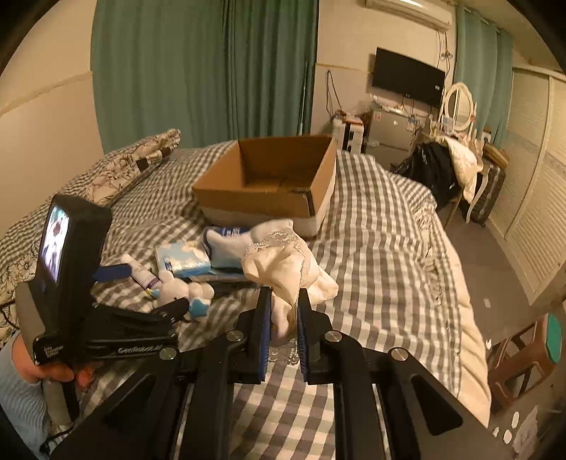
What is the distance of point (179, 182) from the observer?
49.5 cm

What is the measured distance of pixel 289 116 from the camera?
2056mm

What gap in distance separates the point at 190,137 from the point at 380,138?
158.2 cm

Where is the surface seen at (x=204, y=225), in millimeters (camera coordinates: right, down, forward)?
(-150, -21, 397)

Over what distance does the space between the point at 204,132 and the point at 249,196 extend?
6.081 ft

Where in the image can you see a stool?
(524,350)

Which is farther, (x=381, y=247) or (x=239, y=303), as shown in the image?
(x=381, y=247)

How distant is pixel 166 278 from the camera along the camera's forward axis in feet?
0.74

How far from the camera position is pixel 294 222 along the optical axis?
1.082 feet

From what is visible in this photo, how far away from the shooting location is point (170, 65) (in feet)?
3.32

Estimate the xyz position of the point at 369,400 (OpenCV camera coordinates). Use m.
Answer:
(0.022, 0.042, 0.041)

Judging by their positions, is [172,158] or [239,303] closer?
[239,303]

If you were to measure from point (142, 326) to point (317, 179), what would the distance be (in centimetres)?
28.0

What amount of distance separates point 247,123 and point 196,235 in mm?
2194

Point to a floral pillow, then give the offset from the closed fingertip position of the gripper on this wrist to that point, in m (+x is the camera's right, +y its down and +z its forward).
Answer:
(123, 166), offset (-0.527, -0.269, 0.422)

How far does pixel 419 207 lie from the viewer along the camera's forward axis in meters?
0.54

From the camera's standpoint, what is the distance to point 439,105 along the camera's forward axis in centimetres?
143.4

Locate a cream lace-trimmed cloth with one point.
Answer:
(288, 269)

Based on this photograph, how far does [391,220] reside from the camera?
0.36m
